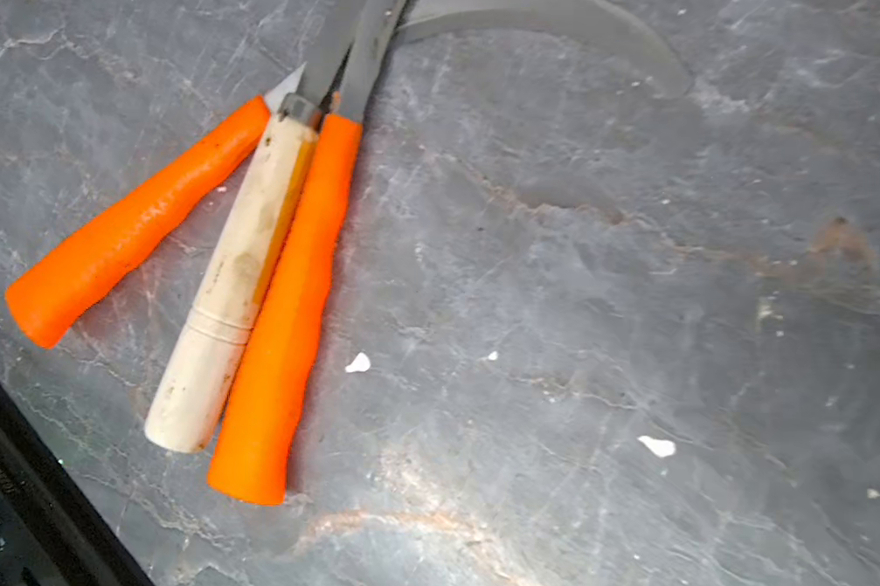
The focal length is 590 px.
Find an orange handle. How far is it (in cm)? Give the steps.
Location: (75, 275)
Opposite edges: (19, 327), (262, 99)
Apparent size = sqrt((262 - 19)^2 + (327 - 99)^2) = 333 px
True size ≈ 14.4 cm
Depth = focal length * true size / apparent size = 590 * 14.4 / 333 = 25.5 cm
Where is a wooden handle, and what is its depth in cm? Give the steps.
Location: (203, 362)
Opposite edges: (170, 450), (298, 121)
Apparent size = sqrt((298 - 170)^2 + (450 - 121)^2) = 353 px
True size ≈ 12.6 cm
Depth = focal length * true size / apparent size = 590 * 12.6 / 353 = 21.1 cm
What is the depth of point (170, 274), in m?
0.263
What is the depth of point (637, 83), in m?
0.203
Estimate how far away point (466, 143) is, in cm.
22.2
